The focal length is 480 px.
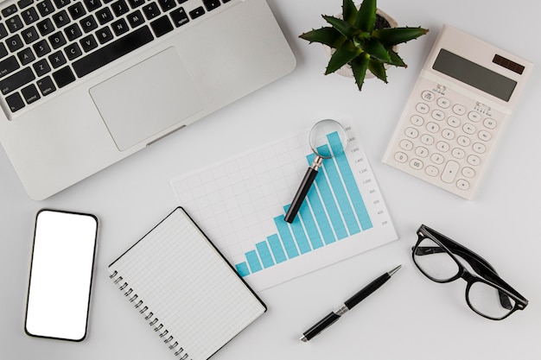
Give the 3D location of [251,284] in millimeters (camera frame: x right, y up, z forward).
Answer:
(-33, -178, 823)

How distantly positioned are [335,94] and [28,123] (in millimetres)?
498

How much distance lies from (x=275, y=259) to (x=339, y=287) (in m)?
0.12

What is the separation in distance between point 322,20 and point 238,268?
45cm

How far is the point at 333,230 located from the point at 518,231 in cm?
32

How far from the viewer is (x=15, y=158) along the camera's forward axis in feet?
2.50

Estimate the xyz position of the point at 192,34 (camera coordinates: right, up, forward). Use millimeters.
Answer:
(-123, 229, 756)

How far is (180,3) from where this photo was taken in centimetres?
74

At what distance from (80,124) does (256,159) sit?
0.94 ft

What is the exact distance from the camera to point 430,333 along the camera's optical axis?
32.5 inches

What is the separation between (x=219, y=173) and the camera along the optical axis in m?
0.83

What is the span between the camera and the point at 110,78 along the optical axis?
0.76 m

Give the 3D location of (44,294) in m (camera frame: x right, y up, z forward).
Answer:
(-0.39, -0.20, 0.83)

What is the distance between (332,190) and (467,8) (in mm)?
381

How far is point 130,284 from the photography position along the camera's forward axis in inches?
32.4

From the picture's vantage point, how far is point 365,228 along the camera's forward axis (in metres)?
0.82

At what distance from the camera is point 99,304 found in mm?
828

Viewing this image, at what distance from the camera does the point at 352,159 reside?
0.82 metres
